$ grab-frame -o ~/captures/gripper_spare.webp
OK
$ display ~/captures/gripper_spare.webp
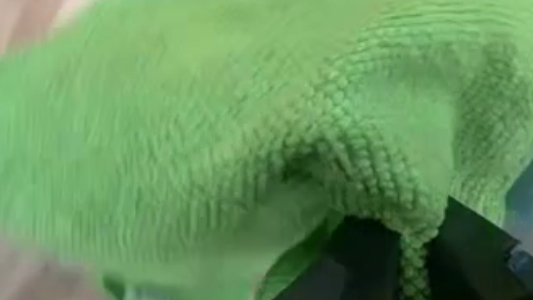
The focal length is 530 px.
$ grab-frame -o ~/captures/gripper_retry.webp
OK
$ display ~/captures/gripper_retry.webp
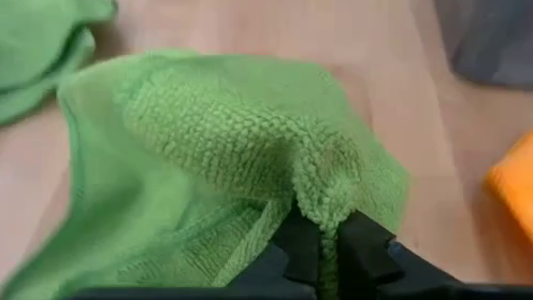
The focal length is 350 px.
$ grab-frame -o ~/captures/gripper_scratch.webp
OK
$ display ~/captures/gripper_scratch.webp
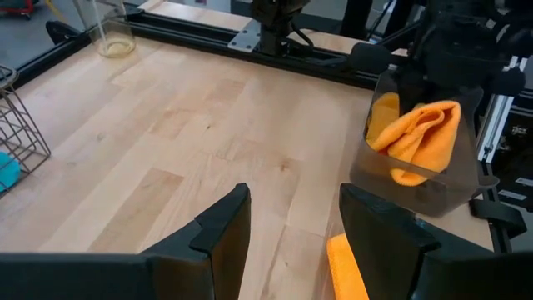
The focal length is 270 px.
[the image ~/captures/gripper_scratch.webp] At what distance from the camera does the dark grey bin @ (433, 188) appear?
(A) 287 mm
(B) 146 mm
A
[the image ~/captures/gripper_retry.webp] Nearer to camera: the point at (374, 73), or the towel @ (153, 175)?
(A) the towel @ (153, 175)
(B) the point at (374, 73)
A
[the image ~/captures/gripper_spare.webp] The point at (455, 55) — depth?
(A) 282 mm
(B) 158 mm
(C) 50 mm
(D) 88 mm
D
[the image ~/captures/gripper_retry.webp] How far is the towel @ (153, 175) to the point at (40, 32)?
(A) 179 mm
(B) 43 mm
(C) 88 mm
A
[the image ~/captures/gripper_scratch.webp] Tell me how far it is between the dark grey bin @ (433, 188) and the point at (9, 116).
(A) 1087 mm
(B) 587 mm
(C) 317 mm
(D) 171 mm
B
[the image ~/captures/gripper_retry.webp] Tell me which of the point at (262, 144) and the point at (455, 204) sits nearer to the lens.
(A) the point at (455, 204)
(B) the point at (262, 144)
B
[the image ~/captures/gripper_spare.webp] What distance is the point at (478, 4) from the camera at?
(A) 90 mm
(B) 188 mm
A
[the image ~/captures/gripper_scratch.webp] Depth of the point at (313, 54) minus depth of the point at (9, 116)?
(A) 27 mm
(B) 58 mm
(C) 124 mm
C
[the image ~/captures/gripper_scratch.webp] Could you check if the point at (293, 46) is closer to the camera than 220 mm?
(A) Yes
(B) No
B
